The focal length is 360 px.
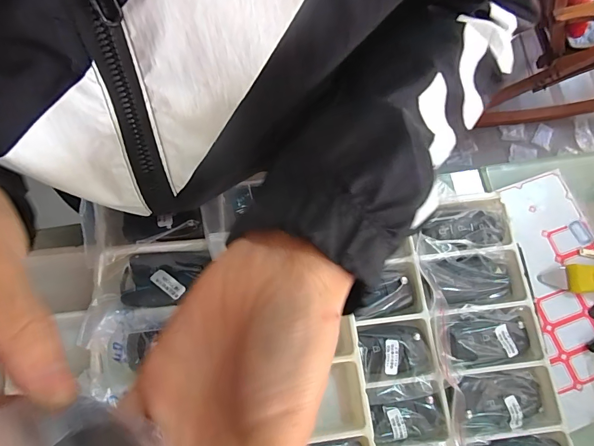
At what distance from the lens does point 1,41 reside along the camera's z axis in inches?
5.39

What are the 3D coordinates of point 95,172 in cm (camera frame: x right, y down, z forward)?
(-9.7, -2.4, 17.5)

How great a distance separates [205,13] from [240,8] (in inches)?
0.54

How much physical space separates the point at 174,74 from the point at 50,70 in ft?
0.156

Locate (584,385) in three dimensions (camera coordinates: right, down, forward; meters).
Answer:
(0.232, 0.131, 0.289)

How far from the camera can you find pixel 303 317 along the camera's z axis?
0.121 meters

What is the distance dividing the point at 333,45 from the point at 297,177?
5.8 centimetres

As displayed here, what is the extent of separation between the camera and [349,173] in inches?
5.84

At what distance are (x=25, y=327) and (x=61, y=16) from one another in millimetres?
116

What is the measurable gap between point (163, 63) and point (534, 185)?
1.095ft

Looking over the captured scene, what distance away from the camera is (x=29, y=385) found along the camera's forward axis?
0.355 feet

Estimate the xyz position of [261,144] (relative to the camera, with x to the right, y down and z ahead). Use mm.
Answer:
(-18, -39, 185)

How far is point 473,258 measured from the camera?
299mm

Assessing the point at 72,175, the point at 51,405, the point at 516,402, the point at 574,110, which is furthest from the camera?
the point at 574,110

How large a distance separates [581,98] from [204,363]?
5.972 feet

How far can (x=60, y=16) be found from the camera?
143 millimetres

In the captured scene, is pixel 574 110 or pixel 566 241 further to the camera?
pixel 574 110

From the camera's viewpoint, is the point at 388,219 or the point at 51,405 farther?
the point at 388,219

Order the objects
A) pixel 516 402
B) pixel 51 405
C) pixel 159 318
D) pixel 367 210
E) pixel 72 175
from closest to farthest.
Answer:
pixel 51 405 < pixel 367 210 < pixel 72 175 < pixel 159 318 < pixel 516 402

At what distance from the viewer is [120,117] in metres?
0.171

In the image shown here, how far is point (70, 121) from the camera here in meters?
0.163

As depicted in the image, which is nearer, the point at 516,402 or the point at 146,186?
the point at 146,186

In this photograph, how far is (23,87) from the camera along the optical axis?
146 mm
